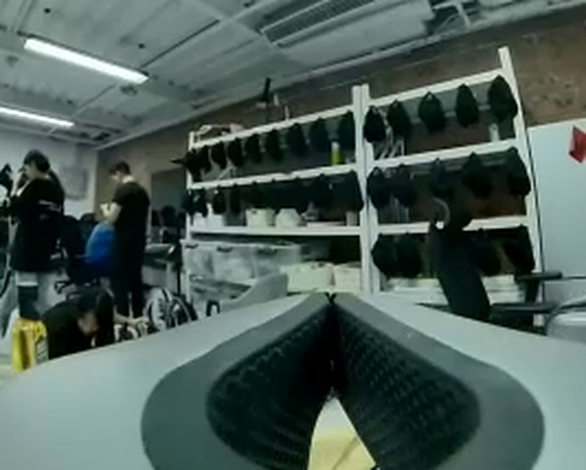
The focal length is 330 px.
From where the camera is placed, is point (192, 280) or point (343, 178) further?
point (192, 280)

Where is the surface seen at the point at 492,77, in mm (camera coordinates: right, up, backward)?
(1164, 852, -1560)

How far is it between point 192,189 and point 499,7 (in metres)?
3.204

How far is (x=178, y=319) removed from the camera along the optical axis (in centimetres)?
299.9

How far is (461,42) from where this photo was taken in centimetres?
221.4

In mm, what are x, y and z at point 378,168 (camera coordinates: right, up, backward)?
(564, 427, -2115)

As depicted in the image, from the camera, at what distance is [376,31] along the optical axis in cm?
229.1

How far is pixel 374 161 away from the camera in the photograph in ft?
7.035

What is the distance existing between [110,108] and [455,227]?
5.132 metres

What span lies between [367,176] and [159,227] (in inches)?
132.29

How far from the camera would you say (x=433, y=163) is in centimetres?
185.2

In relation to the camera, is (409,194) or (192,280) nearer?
(409,194)

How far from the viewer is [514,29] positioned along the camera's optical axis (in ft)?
6.339

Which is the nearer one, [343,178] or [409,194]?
[409,194]

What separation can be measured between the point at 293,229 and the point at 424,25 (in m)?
1.974

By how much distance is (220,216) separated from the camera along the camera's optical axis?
10.179 ft

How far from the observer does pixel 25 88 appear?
379.4cm
